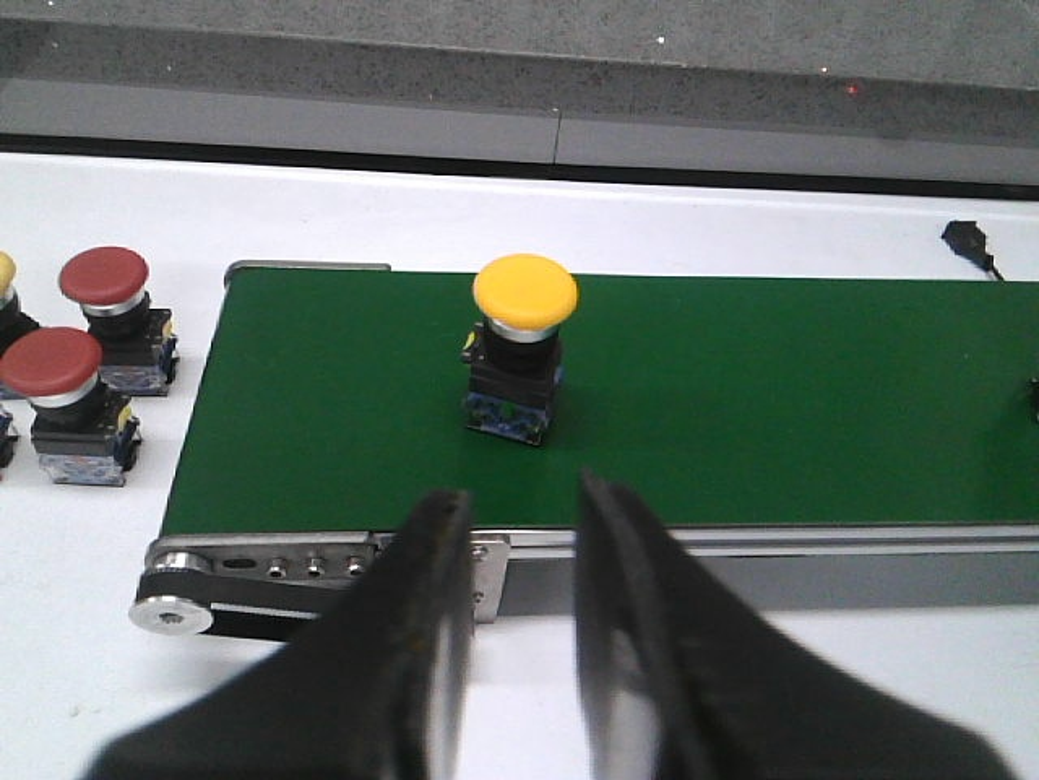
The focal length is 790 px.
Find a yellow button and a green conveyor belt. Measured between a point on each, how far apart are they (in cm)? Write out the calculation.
Yellow button: pixel (525, 291), depth: about 28.1 cm
Green conveyor belt: pixel (752, 402), depth: about 35.9 cm
Difference across the image: about 11.1 cm
Depth difference = 35.9 - 28.1 = 7.8 cm
Straight-line distance = sqrt(difference across the image^2 + depth difference^2) = sqrt(11.1^2 + 7.8^2) = 13.6 cm
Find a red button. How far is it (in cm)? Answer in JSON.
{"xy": [106, 275], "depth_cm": 36.9}
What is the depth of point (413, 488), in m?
0.31
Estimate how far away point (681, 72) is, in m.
0.52
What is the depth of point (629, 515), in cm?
10.4
